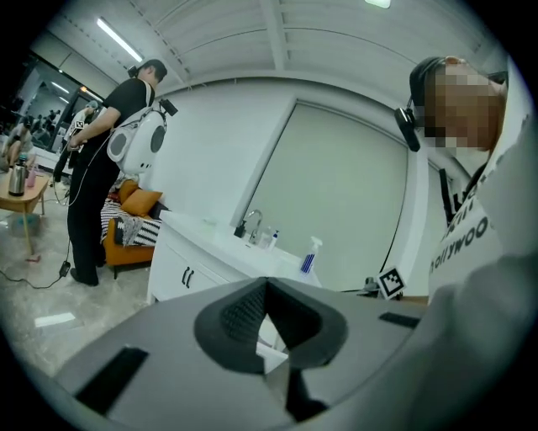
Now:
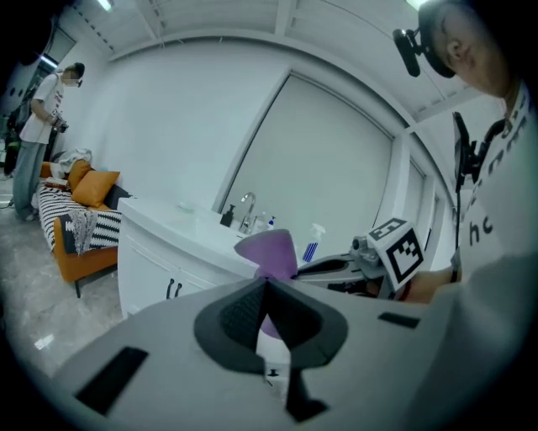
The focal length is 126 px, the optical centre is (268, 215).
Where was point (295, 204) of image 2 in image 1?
[304, 220]
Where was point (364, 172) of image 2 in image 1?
[378, 185]
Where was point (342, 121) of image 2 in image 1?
[350, 137]
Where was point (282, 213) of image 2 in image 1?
[292, 228]
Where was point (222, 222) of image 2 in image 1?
[235, 234]
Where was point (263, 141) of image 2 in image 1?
[275, 166]
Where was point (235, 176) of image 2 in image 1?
[252, 196]
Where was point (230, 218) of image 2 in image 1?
[242, 231]
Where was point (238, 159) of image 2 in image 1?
[253, 183]
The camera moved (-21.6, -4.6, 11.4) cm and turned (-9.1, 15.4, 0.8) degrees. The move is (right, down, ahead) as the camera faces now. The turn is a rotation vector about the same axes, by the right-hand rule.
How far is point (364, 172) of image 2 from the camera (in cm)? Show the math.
Match in image 1: (378, 185)
Lens distortion: too large to triangulate
Estimated depth ≈ 115.4 cm
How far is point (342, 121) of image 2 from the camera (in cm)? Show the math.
Match in image 1: (350, 137)
Lens distortion: too large to triangulate
Estimated depth ≈ 109.2 cm
